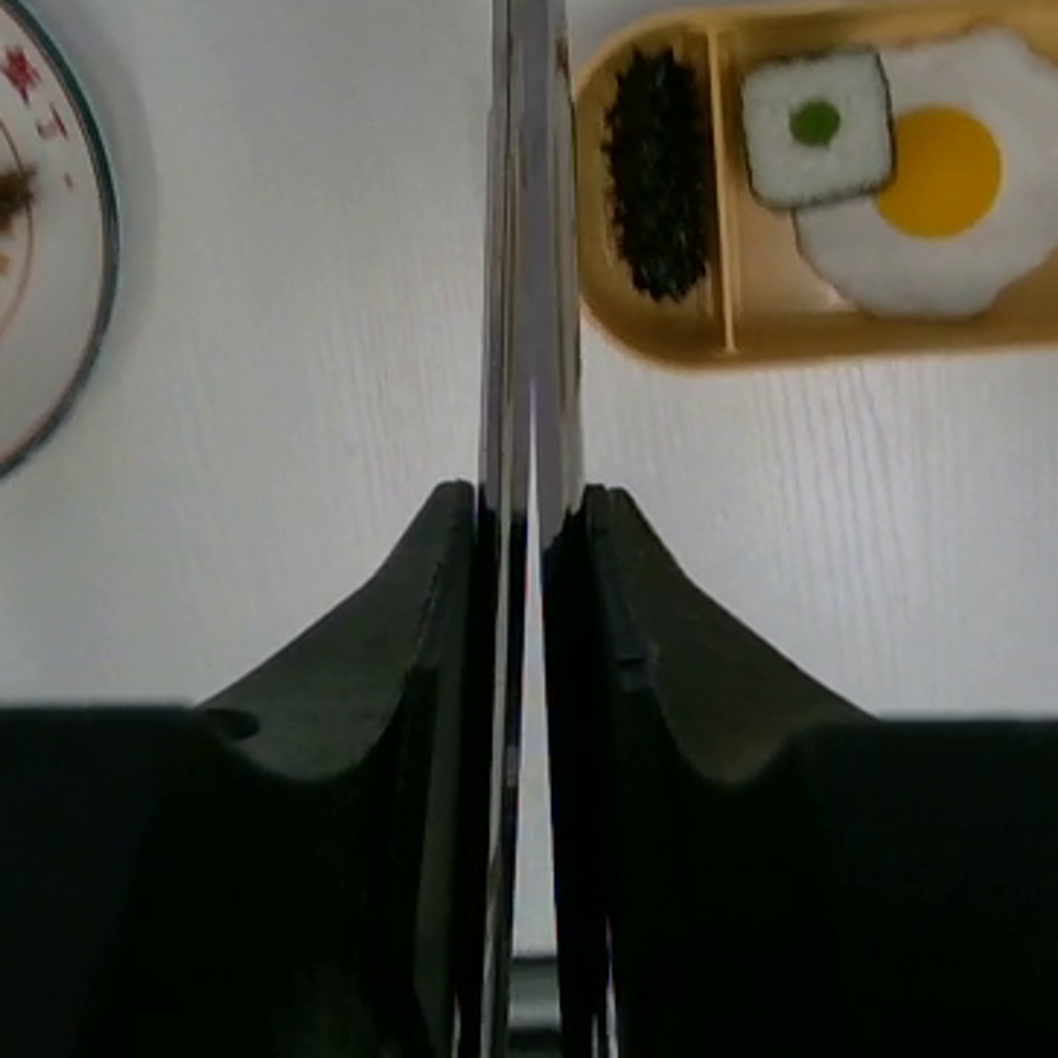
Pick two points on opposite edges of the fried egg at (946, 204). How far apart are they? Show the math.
True size ~ 8.9 cm
Edge pixels: (890, 315), (1029, 46)
Apparent size = sqrt((1029 - 890)**2 + (315 - 46)**2) = 303 px
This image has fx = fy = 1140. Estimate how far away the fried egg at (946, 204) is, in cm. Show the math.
Depth = focal length * true size / apparent size = 1140 * 8.9 / 303 = 33.5 cm
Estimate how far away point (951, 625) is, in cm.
38.3
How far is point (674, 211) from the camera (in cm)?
33.5
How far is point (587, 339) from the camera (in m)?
0.372
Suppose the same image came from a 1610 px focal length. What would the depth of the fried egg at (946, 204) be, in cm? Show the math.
Depth = focal length * true size / apparent size = 1610 * 8.9 / 303 = 47.3 cm
